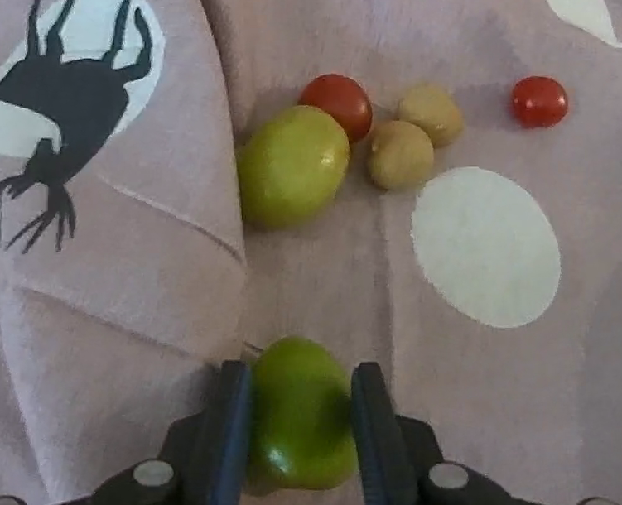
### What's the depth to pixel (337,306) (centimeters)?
16.8

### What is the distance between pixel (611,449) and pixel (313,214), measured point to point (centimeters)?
14.5

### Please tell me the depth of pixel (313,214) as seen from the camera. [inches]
6.5

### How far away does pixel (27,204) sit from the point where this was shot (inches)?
4.9

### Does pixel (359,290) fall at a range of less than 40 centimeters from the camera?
Yes

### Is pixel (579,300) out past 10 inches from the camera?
No

